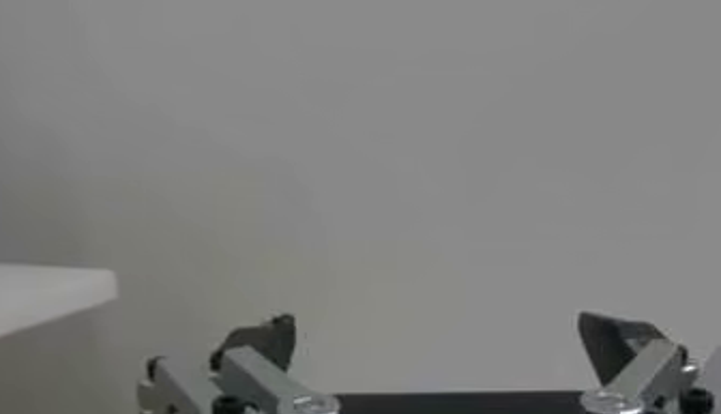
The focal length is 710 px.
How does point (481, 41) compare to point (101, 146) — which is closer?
point (481, 41)

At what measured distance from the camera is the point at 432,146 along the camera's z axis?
0.695 m

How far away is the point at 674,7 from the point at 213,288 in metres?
0.542

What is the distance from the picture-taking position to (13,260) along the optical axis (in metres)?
0.822

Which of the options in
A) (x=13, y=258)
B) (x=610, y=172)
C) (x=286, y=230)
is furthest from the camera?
(x=13, y=258)

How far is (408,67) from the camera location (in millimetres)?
690

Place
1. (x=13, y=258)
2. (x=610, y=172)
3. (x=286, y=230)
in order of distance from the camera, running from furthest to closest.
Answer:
(x=13, y=258) > (x=286, y=230) > (x=610, y=172)

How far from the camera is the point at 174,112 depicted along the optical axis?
0.754 metres

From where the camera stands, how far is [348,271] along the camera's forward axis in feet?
2.404

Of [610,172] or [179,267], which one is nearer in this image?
[610,172]

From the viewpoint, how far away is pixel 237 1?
72.2 centimetres

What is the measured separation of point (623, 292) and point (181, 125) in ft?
1.577

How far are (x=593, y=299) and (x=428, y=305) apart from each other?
16.2 cm

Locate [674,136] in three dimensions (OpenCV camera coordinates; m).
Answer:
(0.295, -0.066, 0.641)

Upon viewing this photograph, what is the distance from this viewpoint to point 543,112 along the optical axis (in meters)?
0.665

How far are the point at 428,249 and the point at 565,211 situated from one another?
0.140 metres

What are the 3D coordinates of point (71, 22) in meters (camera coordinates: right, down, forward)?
(-0.312, -0.200, 0.769)

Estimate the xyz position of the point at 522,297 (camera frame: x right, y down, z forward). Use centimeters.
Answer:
(16.0, 8.8, 69.4)

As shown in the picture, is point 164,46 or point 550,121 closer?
point 550,121

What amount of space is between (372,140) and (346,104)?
45 millimetres

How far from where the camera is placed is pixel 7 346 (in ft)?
2.765

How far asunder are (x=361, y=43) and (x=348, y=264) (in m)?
0.224

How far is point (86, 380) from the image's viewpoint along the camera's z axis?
0.823m
